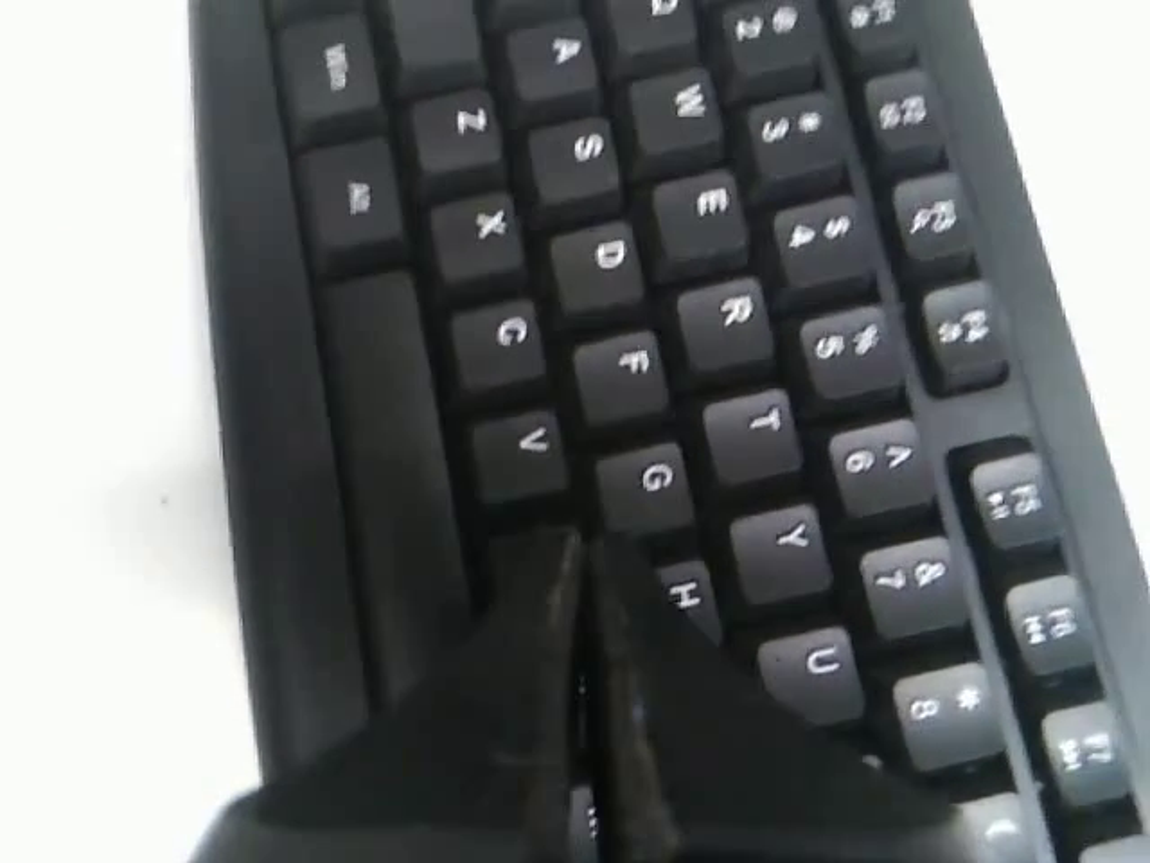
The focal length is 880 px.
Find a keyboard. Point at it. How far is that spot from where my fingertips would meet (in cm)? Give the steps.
Where the fingertips would meet: at (585, 645), depth ≈ 12.0 cm
Keyboard: at (717, 324), depth ≈ 14.9 cm
Ahead = object depth - fingertip depth = 14.9 - 12.0 = 2.9 cm
Right of the fingertips ≈ 2.3 cm
Down from the fingertips ≈ -4.6 cm
Distance = √(ahead² + right² + down²) = √(2.9² + 2.3² + (-4.6)²) = 5.9 cm
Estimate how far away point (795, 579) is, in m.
0.141
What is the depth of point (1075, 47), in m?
0.180
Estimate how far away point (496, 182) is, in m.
0.154
